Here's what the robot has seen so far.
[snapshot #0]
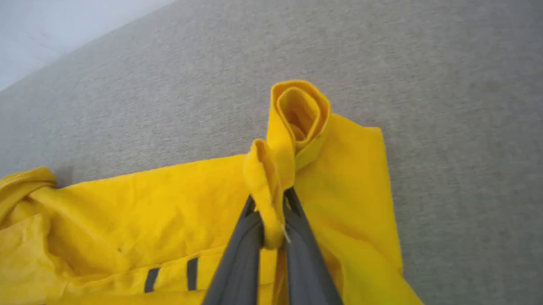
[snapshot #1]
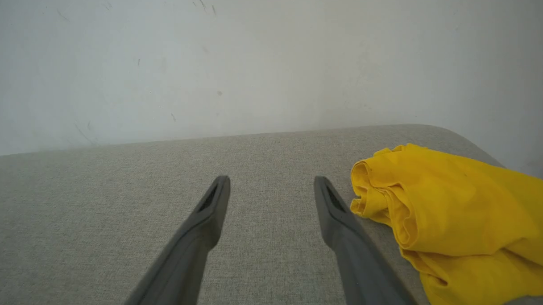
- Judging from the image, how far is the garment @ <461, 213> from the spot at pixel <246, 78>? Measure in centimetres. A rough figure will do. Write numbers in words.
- Forty-one centimetres
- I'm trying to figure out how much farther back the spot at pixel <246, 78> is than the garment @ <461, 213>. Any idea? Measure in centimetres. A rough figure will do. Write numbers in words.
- Twenty-nine centimetres
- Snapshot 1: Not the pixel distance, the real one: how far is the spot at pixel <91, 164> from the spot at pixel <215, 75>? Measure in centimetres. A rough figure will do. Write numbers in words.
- Twenty-seven centimetres
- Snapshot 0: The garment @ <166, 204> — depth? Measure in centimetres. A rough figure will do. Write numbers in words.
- Sixteen centimetres
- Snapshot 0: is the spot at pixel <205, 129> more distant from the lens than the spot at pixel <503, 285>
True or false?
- True
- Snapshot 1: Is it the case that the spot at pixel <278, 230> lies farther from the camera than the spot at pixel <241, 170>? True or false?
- False
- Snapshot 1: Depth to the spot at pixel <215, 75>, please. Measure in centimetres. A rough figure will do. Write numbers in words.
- Forty-six centimetres
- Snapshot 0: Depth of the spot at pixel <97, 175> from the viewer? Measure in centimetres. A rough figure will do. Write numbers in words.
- Twenty centimetres
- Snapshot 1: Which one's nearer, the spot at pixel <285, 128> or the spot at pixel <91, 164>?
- The spot at pixel <91, 164>
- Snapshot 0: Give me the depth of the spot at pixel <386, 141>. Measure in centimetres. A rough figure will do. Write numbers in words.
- Fourteen centimetres
